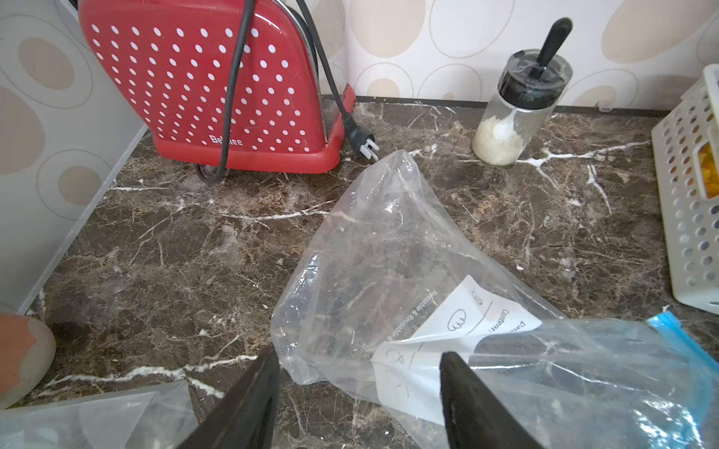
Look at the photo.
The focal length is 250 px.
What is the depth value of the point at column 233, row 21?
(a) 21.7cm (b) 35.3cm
a
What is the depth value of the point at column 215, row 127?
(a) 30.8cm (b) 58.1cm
a
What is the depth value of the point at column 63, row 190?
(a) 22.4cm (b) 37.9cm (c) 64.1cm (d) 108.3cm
b
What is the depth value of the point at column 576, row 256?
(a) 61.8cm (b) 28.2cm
b
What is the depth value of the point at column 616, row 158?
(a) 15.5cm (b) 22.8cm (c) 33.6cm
c
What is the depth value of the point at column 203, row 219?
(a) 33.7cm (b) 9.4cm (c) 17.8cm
a
